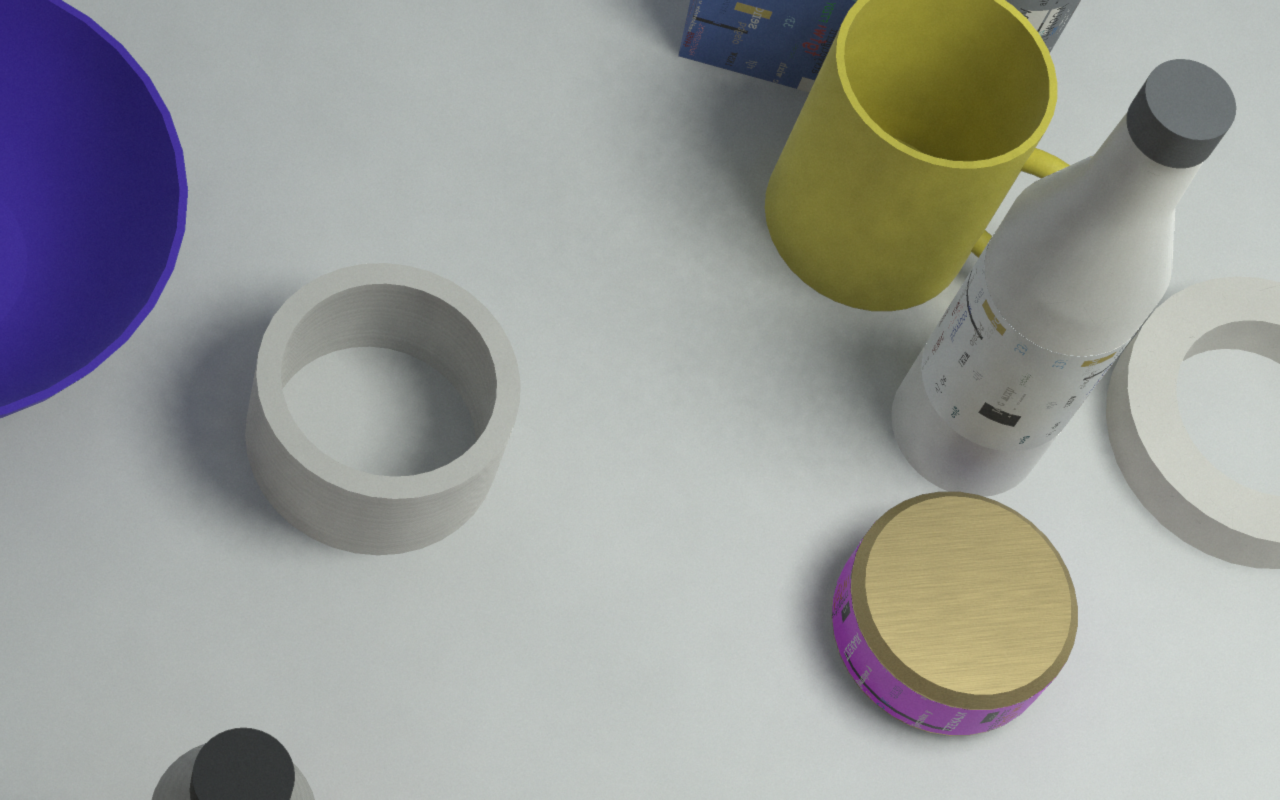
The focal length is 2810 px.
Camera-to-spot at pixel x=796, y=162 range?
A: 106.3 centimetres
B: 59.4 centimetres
A
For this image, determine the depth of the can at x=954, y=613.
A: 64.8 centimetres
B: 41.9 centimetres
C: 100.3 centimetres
C
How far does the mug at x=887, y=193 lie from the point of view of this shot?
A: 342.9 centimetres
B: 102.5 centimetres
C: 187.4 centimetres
B
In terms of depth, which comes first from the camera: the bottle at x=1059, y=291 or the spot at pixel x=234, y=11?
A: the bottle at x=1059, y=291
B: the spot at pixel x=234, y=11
A
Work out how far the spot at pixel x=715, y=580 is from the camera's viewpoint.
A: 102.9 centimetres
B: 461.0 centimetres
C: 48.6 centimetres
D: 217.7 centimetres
A
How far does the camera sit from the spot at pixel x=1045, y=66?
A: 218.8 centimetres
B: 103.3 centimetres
B
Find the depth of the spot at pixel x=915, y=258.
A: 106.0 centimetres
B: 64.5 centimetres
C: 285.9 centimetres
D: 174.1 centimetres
A
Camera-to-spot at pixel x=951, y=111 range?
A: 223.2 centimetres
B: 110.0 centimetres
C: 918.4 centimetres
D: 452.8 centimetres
B
